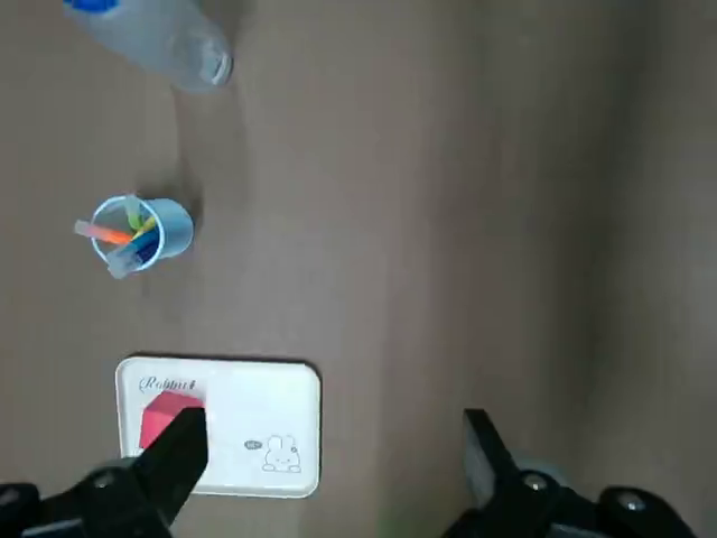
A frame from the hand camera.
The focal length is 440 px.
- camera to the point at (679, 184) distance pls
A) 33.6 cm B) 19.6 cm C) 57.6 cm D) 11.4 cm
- C
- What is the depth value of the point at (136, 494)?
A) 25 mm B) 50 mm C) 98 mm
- C
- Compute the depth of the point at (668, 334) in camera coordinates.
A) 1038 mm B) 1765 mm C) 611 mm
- C
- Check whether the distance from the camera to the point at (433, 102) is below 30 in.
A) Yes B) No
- A
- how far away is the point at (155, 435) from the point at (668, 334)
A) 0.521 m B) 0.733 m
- B
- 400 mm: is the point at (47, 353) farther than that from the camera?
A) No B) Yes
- B
